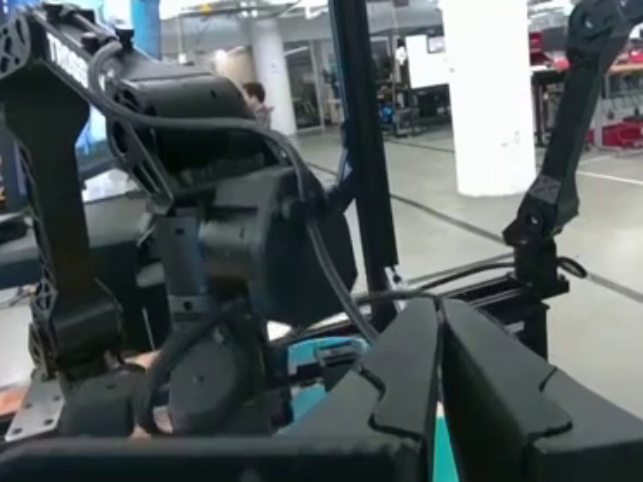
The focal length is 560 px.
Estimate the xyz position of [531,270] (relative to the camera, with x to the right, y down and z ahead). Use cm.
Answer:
(30.3, 4.2, 77.8)

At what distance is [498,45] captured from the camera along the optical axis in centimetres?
371.2

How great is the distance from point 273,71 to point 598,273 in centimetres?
315.5

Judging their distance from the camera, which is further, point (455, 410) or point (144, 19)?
point (144, 19)

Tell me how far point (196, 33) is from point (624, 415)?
533.8cm

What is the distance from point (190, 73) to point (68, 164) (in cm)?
26.0

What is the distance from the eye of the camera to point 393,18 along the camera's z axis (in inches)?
190.21

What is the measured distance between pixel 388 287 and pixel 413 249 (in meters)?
2.714

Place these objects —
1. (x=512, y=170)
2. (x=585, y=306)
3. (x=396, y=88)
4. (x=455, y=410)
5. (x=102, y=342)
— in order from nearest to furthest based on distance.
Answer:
(x=455, y=410) → (x=102, y=342) → (x=585, y=306) → (x=512, y=170) → (x=396, y=88)

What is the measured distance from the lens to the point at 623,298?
249.0 cm

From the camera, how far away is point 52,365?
63.3cm

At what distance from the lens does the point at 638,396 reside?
179.8cm

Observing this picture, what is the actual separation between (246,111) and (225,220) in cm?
8.0

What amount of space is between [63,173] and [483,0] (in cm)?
370.6

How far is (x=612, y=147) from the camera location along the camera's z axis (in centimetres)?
527.7

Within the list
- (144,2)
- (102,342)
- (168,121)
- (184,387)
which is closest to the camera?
(168,121)

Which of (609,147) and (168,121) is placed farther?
(609,147)

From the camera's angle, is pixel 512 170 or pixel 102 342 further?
pixel 512 170

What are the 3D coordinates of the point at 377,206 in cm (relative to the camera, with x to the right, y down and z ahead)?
(7.0, -4.2, 67.7)

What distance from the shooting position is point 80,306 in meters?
0.613

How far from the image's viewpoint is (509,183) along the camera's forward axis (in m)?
4.072

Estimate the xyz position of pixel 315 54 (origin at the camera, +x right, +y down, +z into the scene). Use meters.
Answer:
(-0.041, -1.610, 4.809)

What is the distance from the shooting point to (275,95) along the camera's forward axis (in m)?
4.838
